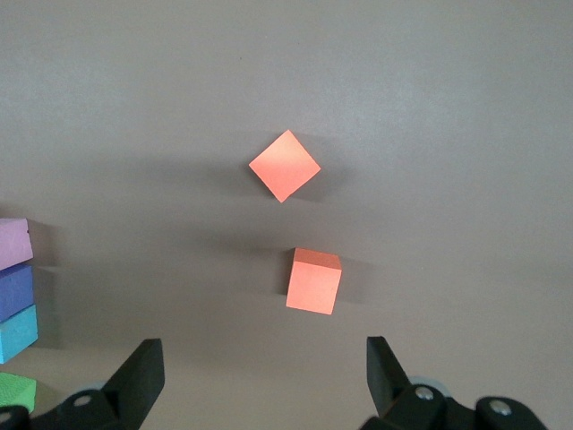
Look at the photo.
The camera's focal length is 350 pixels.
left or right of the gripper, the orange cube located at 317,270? right
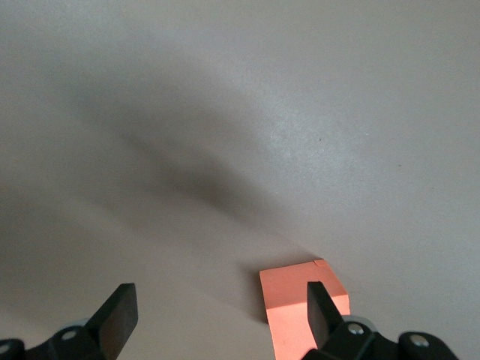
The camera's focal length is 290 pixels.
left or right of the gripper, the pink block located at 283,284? right
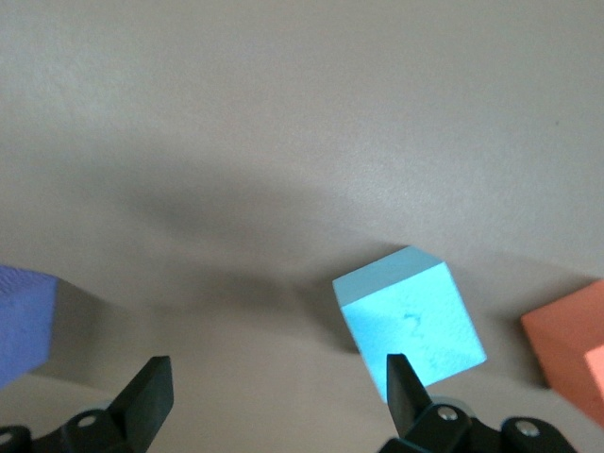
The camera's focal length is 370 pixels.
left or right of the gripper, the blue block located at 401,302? right
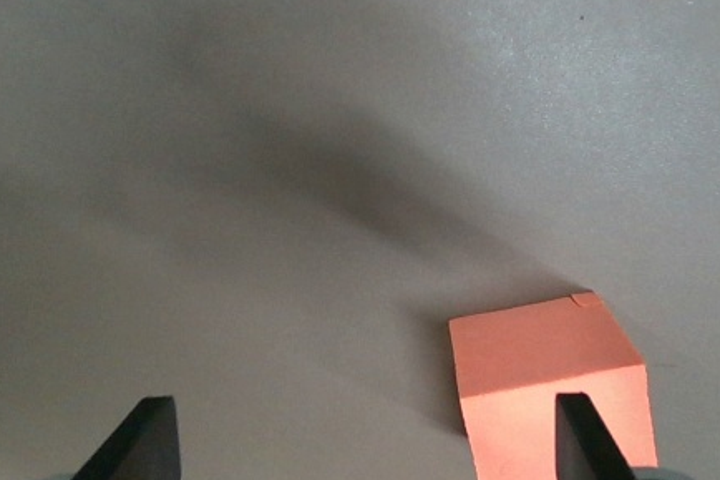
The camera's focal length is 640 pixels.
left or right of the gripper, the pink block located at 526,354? right
